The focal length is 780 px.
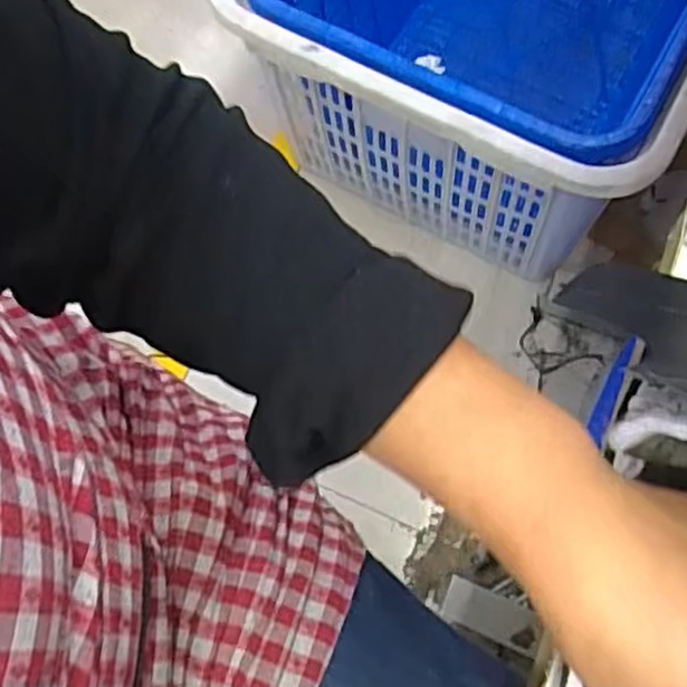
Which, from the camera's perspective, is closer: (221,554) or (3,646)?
(3,646)

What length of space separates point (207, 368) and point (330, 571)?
15.9 centimetres

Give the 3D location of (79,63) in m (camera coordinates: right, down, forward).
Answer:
(-0.093, -0.100, 0.271)

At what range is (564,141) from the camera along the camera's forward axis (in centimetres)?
81.3

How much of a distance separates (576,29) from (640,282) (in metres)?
1.128

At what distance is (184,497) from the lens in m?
0.419

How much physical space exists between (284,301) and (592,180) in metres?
0.580

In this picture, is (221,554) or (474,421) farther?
(221,554)

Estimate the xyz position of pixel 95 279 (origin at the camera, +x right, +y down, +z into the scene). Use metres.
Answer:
(-0.096, -0.026, 0.305)

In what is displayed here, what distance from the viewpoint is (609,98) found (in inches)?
51.29

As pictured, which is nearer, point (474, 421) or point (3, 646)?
point (3, 646)

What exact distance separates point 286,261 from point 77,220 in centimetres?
7.7

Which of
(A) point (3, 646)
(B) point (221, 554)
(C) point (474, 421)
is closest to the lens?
(A) point (3, 646)

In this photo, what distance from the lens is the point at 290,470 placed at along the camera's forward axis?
12.18 inches

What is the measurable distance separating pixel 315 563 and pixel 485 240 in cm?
75.7

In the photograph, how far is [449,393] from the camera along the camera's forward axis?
0.277 meters

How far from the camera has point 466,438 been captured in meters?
0.273

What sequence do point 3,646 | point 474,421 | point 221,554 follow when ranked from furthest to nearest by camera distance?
point 221,554 > point 474,421 > point 3,646

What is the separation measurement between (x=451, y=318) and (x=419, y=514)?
0.816 metres

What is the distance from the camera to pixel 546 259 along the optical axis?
3.616 feet

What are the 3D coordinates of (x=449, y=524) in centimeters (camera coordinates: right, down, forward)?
(14.5, 24.0, 106.3)

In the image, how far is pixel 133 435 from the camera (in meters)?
0.442

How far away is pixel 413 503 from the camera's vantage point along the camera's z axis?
106.6 cm
